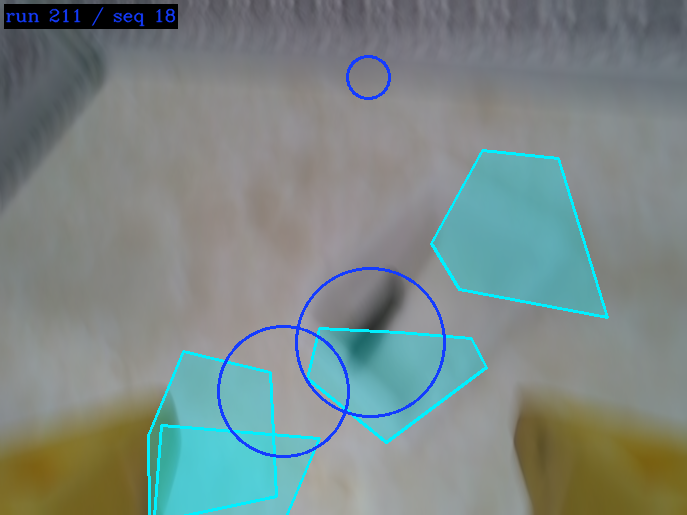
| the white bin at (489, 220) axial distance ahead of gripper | 23.6 centimeters |
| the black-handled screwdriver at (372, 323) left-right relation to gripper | Right |
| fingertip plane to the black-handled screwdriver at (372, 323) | 22.1 centimeters |
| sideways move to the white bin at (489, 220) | Right by 11.2 centimeters |
